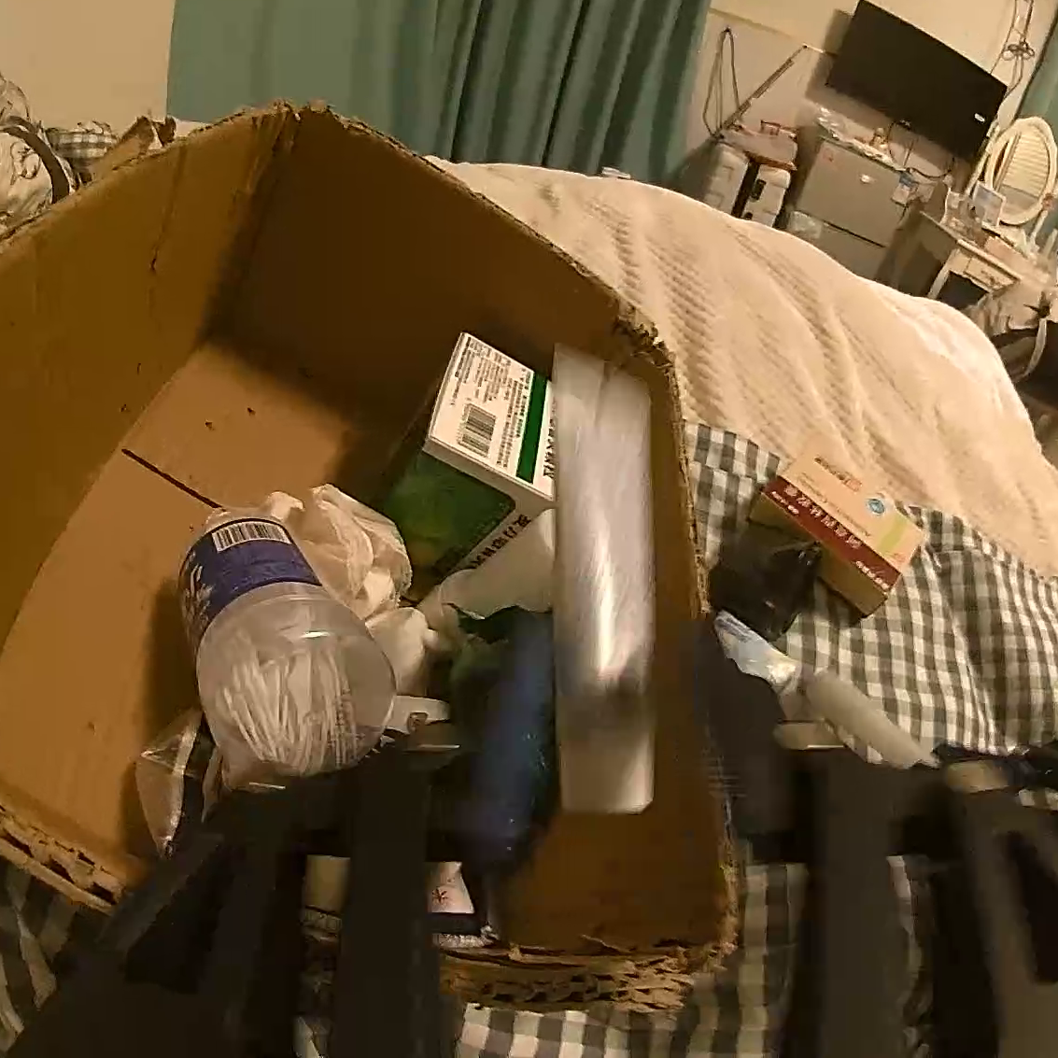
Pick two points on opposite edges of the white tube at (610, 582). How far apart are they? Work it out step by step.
Real span ≈ 2.0 cm
Edge pixels: (555, 582), (654, 582)
Span in the image = 654 - 555 = 99 px
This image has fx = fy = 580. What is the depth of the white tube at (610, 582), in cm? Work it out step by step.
Depth = focal length * real span / span in the image = 580 * 2.0 / 99 = 11.7 cm
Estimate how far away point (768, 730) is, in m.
0.083
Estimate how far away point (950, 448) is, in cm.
48.7
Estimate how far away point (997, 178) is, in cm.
178.6
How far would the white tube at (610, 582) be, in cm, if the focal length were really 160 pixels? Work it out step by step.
Depth = focal length * real span / span in the image = 160 * 2.0 / 99 = 3.2 cm
